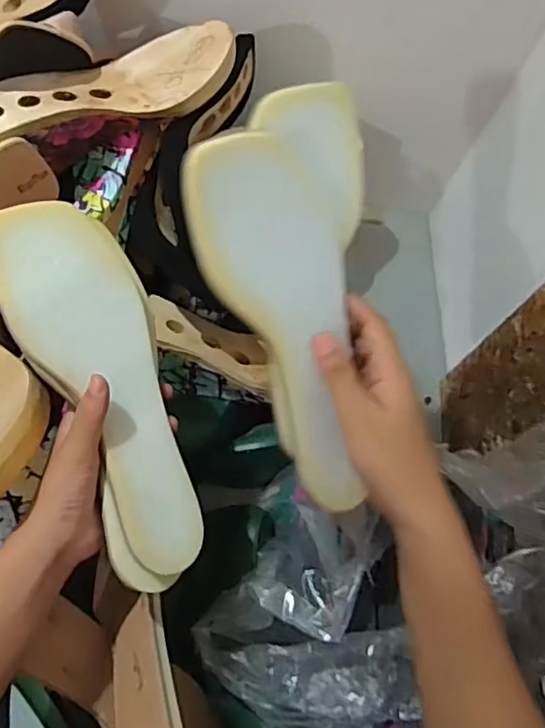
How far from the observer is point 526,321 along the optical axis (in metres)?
0.56

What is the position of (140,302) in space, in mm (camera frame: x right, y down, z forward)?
(-90, -43, 403)

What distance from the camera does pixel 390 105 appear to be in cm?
66.3

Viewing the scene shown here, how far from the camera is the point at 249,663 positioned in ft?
1.62

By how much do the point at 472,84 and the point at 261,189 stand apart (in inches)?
15.59

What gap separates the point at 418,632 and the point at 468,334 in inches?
14.63

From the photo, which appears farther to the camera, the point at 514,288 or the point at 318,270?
the point at 514,288

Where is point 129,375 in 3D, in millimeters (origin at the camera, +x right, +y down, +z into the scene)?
(-94, 5, 394)

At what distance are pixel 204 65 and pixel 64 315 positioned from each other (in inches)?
9.84

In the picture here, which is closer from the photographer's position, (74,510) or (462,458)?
(74,510)

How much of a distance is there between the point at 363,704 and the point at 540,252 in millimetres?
385

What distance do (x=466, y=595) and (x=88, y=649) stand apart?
267 millimetres

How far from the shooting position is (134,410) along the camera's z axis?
395 mm

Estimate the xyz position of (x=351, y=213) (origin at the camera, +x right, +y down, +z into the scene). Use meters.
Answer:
(0.048, -0.099, 0.400)

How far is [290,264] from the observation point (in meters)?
0.38

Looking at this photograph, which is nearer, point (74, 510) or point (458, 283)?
point (74, 510)

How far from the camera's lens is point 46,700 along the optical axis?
0.49 m

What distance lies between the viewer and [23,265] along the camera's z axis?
0.36m

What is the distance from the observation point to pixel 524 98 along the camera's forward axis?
0.60m

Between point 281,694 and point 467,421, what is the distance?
0.30 m

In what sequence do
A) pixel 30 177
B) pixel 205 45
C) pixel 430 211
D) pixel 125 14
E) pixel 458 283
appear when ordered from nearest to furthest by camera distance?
pixel 30 177
pixel 205 45
pixel 125 14
pixel 458 283
pixel 430 211

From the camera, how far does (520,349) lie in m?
0.57

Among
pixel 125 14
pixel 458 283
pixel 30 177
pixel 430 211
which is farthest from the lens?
pixel 430 211
